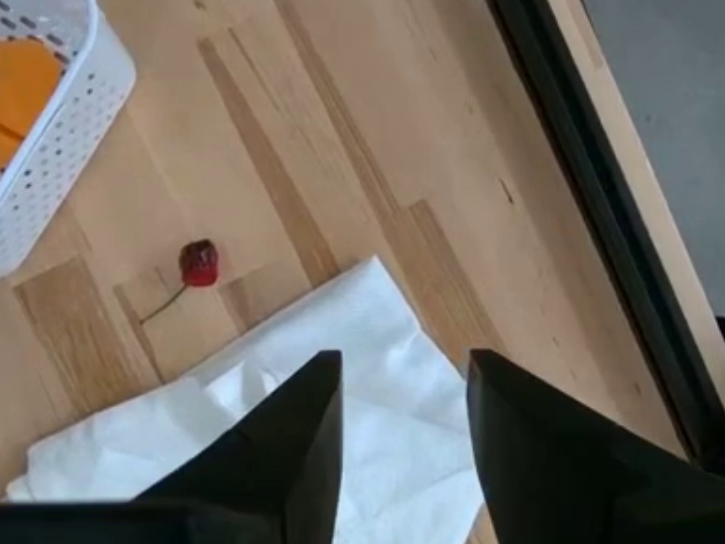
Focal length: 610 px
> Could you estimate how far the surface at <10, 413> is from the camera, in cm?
30.1 centimetres.
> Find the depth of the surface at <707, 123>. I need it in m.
1.188 metres.
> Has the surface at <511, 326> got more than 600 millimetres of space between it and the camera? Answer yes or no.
No.
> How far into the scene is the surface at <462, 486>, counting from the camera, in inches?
11.9 inches.
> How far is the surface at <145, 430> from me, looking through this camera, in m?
0.295 metres.
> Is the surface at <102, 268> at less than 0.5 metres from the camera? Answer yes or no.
Yes.
